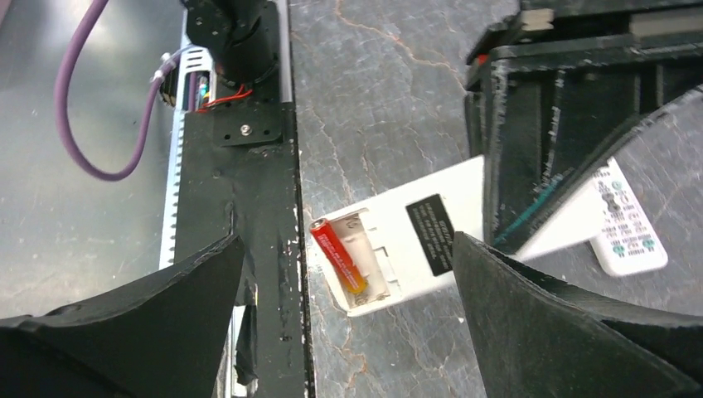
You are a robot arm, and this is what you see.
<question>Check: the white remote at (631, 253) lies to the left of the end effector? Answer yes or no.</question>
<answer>no</answer>
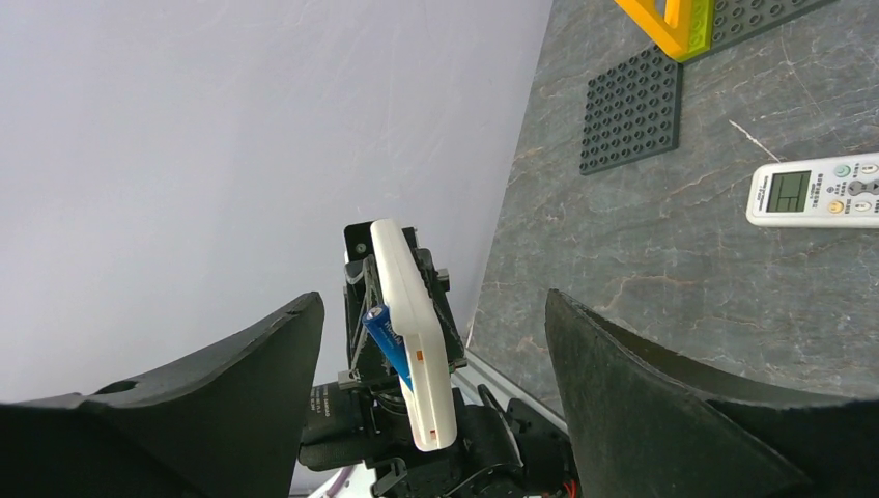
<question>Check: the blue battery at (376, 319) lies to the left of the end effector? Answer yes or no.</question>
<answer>yes</answer>
